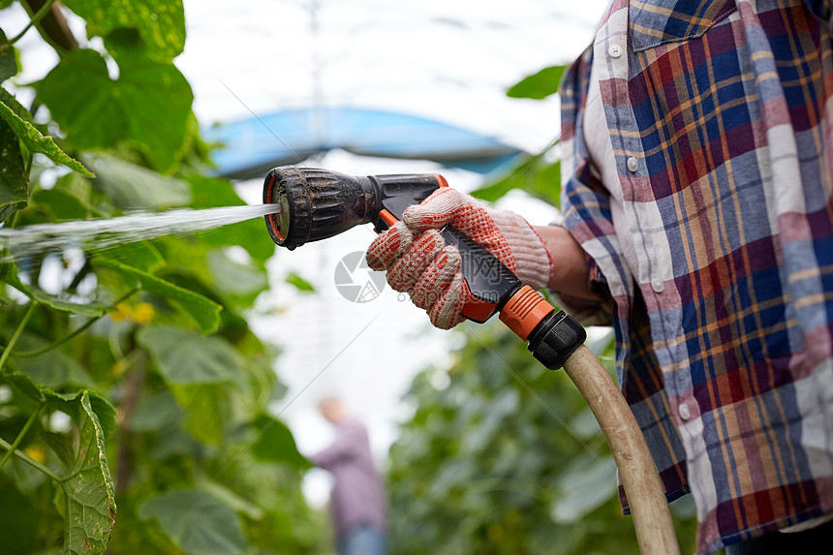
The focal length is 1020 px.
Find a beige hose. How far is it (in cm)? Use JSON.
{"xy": [626, 453], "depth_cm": 71.7}
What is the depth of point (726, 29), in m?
0.74
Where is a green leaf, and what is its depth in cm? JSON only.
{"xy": [120, 104], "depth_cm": 106.7}
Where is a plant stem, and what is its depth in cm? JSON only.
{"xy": [69, 335], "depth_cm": 94.9}
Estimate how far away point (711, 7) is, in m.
0.74
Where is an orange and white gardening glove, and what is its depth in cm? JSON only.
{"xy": [441, 261], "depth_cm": 74.7}
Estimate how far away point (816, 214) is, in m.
0.68
